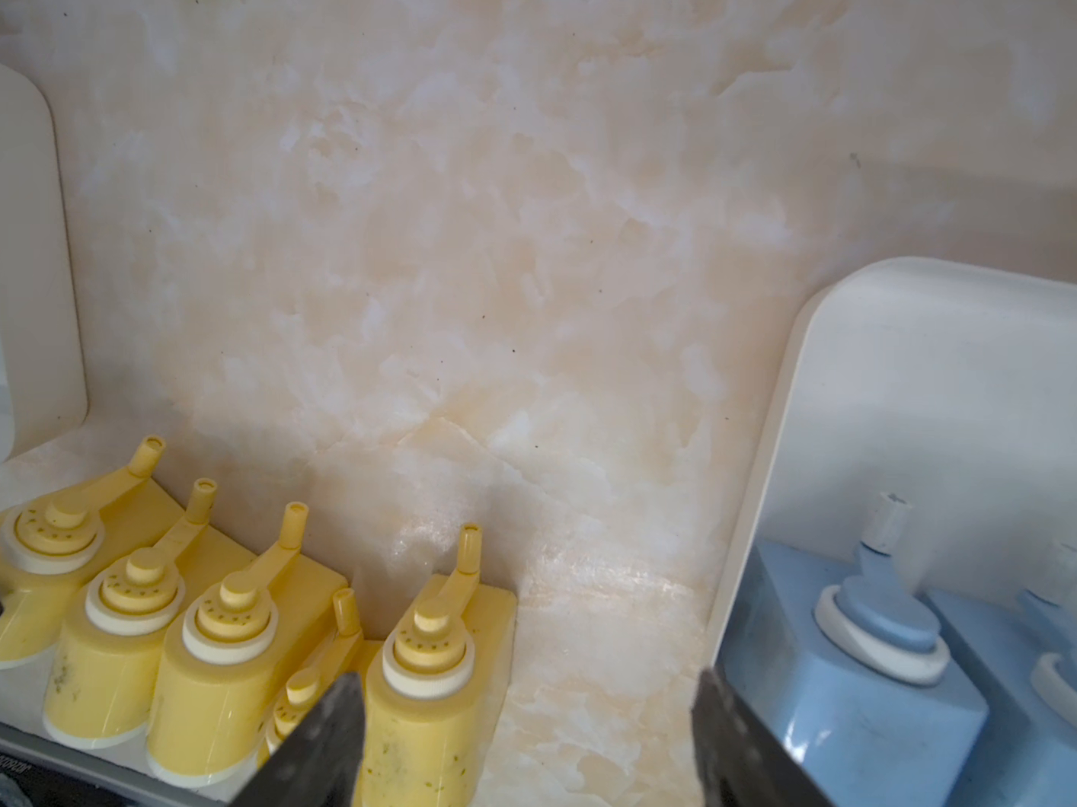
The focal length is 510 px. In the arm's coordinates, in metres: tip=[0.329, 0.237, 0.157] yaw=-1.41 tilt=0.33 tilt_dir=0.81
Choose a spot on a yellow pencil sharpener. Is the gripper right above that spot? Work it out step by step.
Yellow pencil sharpener: pixel (440, 667)
Going straight down, the gripper lands at: (594, 471)
Gap right in the image ~ -0.048 m
Gap up in the image ~ -0.052 m
Image right, in the arm's axes = (cos(yaw), sin(yaw)) = (cos(-1.41), sin(-1.41)) = (0.160, -0.987)
Image up, in the arm's axes = (-sin(yaw), cos(yaw)) = (0.987, 0.160)
Move = gap right * image right + gap up * image up = -0.048 * (0.160, -0.987) + (-0.052) * (0.987, 0.160) = (-0.059, 0.039) m
Goal = tip + move = (0.329, 0.237) + (-0.059, 0.039) = (0.270, 0.276) m
Distance to move = sqrt((-0.059)**2 + 0.039**2) = 0.071 m
Lined up (within 0.02 m)? 0.071 >= 0.02, so no
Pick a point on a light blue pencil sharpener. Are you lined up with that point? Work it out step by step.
Light blue pencil sharpener: pixel (836, 657)
Going straight down, the gripper lands at: (594, 471)
Gap right in the image ~ 0.080 m
Gap up in the image ~ -0.027 m
Image right, in the arm's axes = (cos(yaw), sin(yaw)) = (cos(-1.41), sin(-1.41)) = (0.160, -0.987)
Image up, in the arm's axes = (-sin(yaw), cos(yaw)) = (0.987, 0.160)
Move = gap right * image right + gap up * image up = 0.080 * (0.160, -0.987) + (-0.027) * (0.987, 0.160) = (-0.014, -0.083) m
Goal = tip + move = (0.329, 0.237) + (-0.014, -0.083) = (0.315, 0.154) m
Distance to move = sqrt((-0.014)**2 + (-0.083)**2) = 0.084 m
Lined up (within 0.02 m)? 0.084 >= 0.02, so no
